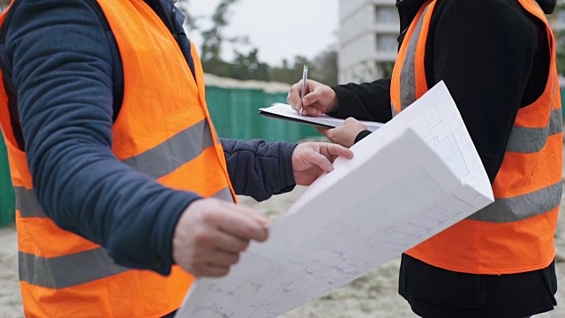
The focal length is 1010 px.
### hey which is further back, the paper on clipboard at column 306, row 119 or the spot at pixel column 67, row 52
The paper on clipboard at column 306, row 119

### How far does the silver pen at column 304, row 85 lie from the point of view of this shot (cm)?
212.6cm

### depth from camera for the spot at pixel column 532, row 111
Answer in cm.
193.9cm

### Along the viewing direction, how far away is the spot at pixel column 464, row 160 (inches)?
60.0in

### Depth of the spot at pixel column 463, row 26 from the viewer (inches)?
73.1in

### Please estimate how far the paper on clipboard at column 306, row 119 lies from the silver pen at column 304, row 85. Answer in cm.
11.5cm

